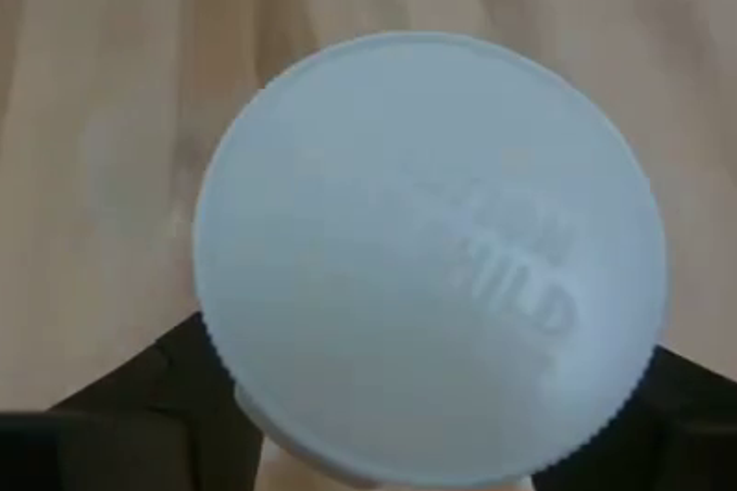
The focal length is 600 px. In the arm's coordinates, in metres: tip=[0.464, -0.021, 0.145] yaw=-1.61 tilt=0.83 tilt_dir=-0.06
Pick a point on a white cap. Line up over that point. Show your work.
White cap: pixel (430, 260)
Spot straight below the gripper: (383, 289)
Gap right in the image: about -0.001 m
Gap up in the image: about -0.012 m, after correcting for the viewing angle (in raw pixels, the point is above the landing spot)
Image right, in the arm's axes = (cos(yaw), sin(yaw)) = (cos(-1.61), sin(-1.61)) = (-0.039, -0.999)
Image up, in the arm's axes = (-sin(yaw), cos(yaw)) = (0.999, -0.039)
Move = gap right * image right + gap up * image up = -0.001 * (-0.039, -0.999) + (-0.012) * (0.999, -0.039) = (-0.012, 0.001) m
Goal = tip + move = (0.464, -0.021) + (-0.012, 0.001) = (0.452, -0.020) m
Distance to move = sqrt((-0.012)^2 + 0.001^2) = 0.012 m
Lined up already (within 0.02 m)? 0.012 < 0.02, so yes
